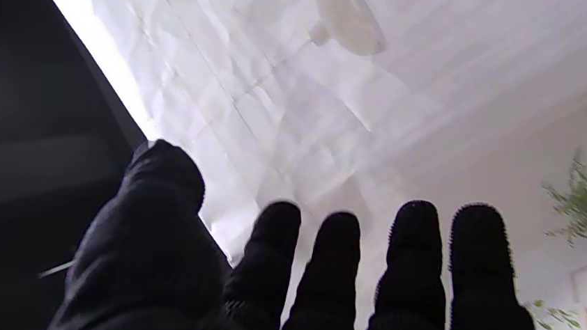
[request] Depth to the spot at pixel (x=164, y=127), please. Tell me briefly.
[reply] Roughly 76.0 cm.
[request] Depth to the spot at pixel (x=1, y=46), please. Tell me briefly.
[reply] Roughly 230.0 cm.
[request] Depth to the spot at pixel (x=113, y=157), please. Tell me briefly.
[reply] Roughly 248.2 cm.
